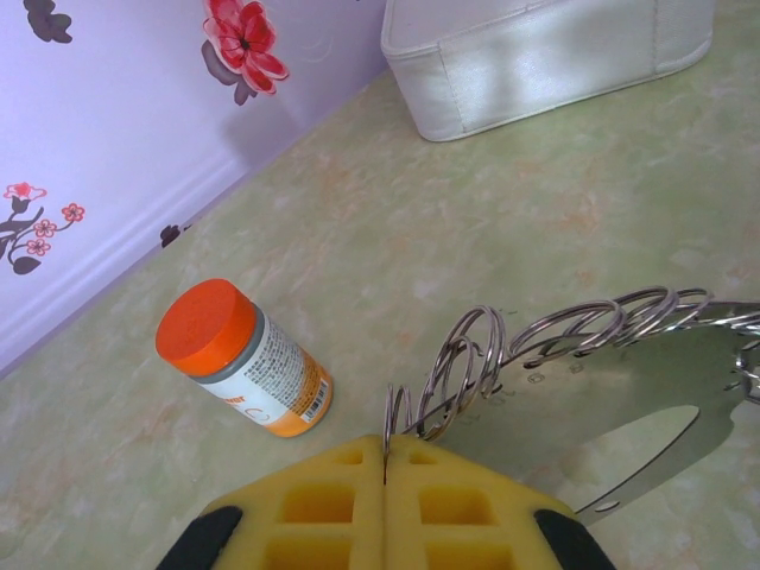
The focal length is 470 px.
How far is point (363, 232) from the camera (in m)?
0.403
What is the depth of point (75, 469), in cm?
36.7
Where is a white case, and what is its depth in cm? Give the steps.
Location: (479, 65)
Opposite edges: (392, 70), (678, 70)
Apparent size = 678 − 392 = 286 px
Actual size ≈ 22.8 cm
Depth = focal length × actual size ÷ apparent size = 470 × 22.8 ÷ 286 = 37.5 cm
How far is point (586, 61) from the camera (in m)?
0.364
